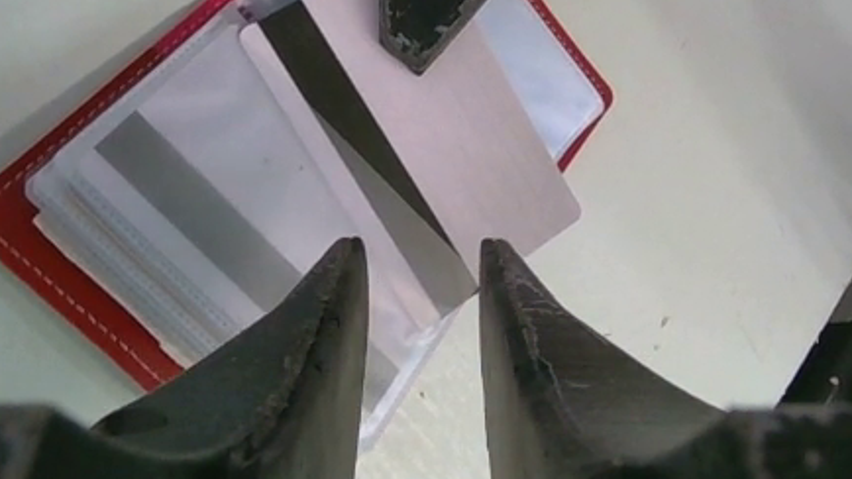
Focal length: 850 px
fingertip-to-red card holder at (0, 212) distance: 9.3 centimeters.
